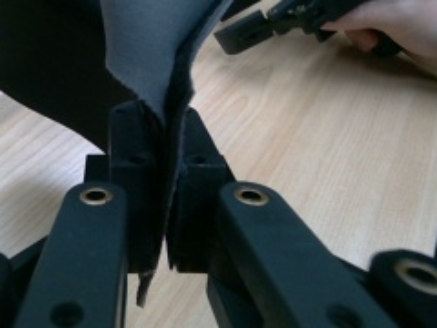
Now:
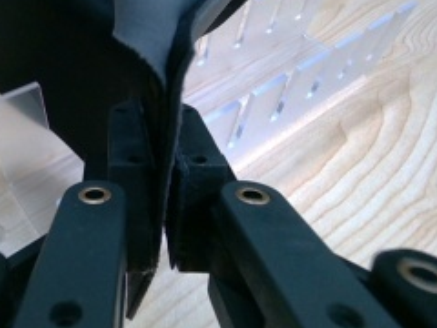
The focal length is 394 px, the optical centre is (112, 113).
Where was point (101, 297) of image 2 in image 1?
on the gripper
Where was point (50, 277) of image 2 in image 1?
on the gripper
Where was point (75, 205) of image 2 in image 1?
on the gripper
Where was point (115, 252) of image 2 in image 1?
on the gripper
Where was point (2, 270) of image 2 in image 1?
on the gripper
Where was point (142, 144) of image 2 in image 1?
on the gripper
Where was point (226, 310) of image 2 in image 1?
on the gripper
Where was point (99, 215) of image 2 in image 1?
on the gripper
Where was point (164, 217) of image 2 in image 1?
on the gripper
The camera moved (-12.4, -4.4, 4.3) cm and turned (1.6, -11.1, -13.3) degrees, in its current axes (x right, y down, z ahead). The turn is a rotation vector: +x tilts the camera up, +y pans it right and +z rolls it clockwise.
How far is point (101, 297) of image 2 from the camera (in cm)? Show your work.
Match in image 1: it moves with the camera, so can't triangulate
Estimated depth ≈ 5.0 cm
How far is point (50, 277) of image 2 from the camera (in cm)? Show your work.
Match in image 1: it moves with the camera, so can't triangulate
Estimated depth ≈ 5.3 cm
